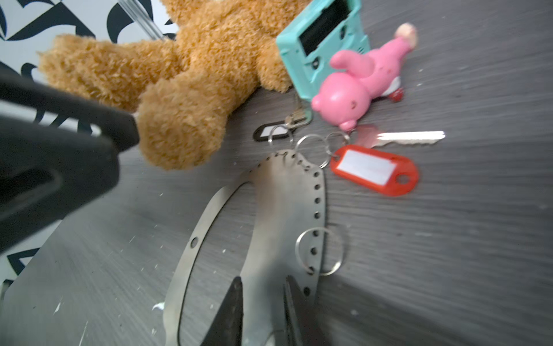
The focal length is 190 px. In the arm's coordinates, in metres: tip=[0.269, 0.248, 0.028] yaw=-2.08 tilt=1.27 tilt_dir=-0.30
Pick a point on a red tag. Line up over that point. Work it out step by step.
Red tag: at (384, 172)
Spot straight below the gripper: (262, 285)
Offset right in the picture ≈ 0.071 m
Offset up in the picture ≈ 0.047 m
Picture right, in the arm's axes = (cos(yaw), sin(yaw)) = (cos(-2.08), sin(-2.08)) = (-0.487, -0.873)
Picture up, in the arm's axes = (-sin(yaw), cos(yaw)) = (0.873, -0.487)
Move = offset right × picture right + offset up × picture up = 0.071 × (-0.487, -0.873) + 0.047 × (0.873, -0.487) = (0.006, -0.085) m
New position = tip + move = (0.269, 0.248) + (0.006, -0.085) = (0.275, 0.163) m
Distance to move = √(0.006² + (-0.085)²) = 0.085 m
Lined up already (within 0.02 m)? 0.085 ≥ 0.02, so no
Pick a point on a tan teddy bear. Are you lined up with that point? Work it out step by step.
Tan teddy bear: at (187, 80)
Spot straight below the gripper: (262, 285)
Offset right in the picture ≈ -0.043 m
Offset up in the picture ≈ 0.155 m
Picture right, in the arm's axes = (cos(yaw), sin(yaw)) = (cos(-2.08), sin(-2.08)) = (-0.487, -0.873)
Picture up, in the arm's axes = (-sin(yaw), cos(yaw)) = (0.873, -0.487)
Move = offset right × picture right + offset up × picture up = -0.043 × (-0.487, -0.873) + 0.155 × (0.873, -0.487) = (0.156, -0.038) m
New position = tip + move = (0.269, 0.248) + (0.156, -0.038) = (0.425, 0.210) m
Distance to move = √(0.156² + (-0.038)²) = 0.161 m
Lined up (within 0.02 m)? 0.161 ≥ 0.02, so no
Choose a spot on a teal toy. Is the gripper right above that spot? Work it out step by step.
Teal toy: at (325, 30)
Spot straight below the gripper: (262, 285)
Offset right in the picture ≈ 0.076 m
Offset up in the picture ≈ 0.145 m
Picture right, in the arm's axes = (cos(yaw), sin(yaw)) = (cos(-2.08), sin(-2.08)) = (-0.487, -0.873)
Picture up, in the arm's axes = (-sin(yaw), cos(yaw)) = (0.873, -0.487)
Move = offset right × picture right + offset up × picture up = 0.076 × (-0.487, -0.873) + 0.145 × (0.873, -0.487) = (0.090, -0.137) m
New position = tip + move = (0.269, 0.248) + (0.090, -0.137) = (0.359, 0.111) m
Distance to move = √(0.090² + (-0.137)²) = 0.164 m
Lined up (within 0.02 m)? 0.164 ≥ 0.02, so no
